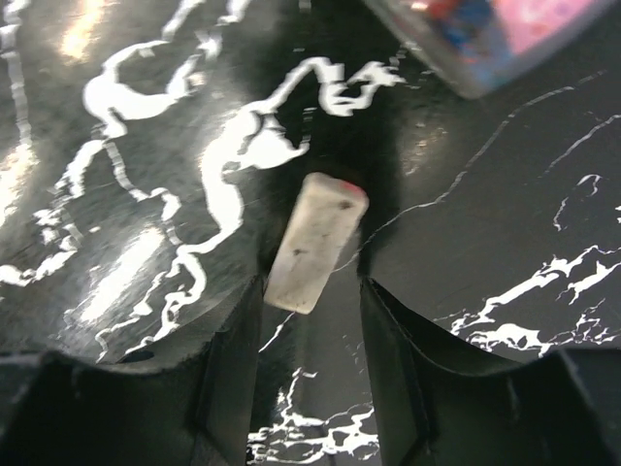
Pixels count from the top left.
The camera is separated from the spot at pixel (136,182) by 13.4 centimeters.
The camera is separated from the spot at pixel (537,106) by 11.5 centimeters.
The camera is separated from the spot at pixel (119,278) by 16.0 centimeters.
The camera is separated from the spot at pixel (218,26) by 10.6 centimeters.
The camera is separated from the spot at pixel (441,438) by 6.1 centimeters.
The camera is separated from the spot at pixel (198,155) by 12.8 centimeters.
